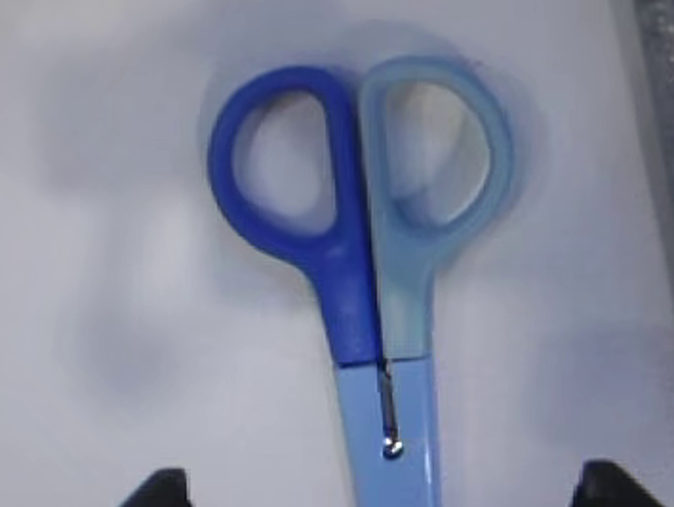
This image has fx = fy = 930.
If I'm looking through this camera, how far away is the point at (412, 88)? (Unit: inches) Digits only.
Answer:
6.6
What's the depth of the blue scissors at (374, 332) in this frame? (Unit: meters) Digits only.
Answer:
0.172
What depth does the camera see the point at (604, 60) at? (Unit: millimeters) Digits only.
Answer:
164
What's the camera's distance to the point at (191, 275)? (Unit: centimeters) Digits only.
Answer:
17.7
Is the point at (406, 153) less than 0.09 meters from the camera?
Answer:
no
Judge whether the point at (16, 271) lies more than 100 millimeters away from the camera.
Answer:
yes
